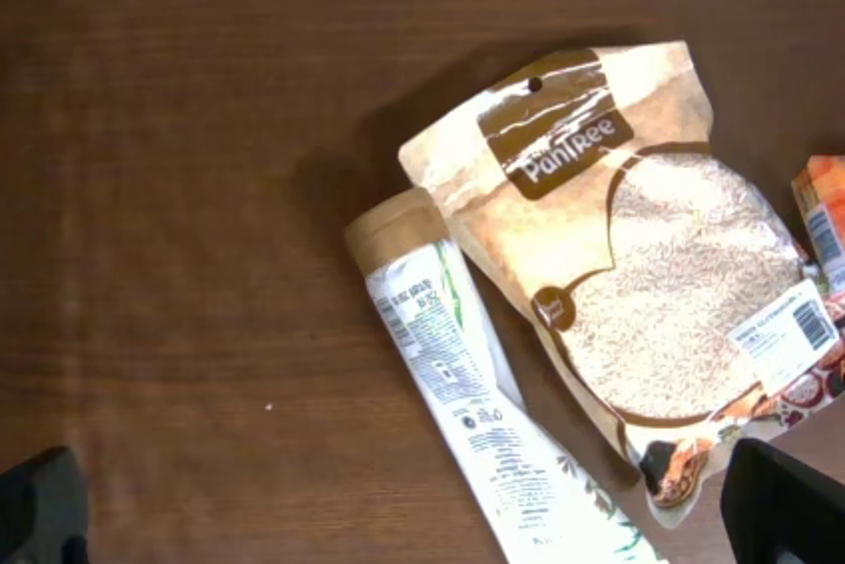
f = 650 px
### Is a left pan the correct fix for the brown rice pouch at (630, 242) being off-centre?
no

### A curtain is lowered over the photo from its top edge. Which of the white tube at (580, 557) or the brown rice pouch at (630, 242) gets covered first?
the brown rice pouch

### Zoomed in at the top of this image and scrolling down, which of the white tube at (580, 557) or the brown rice pouch at (630, 242) comes into view first?
the brown rice pouch

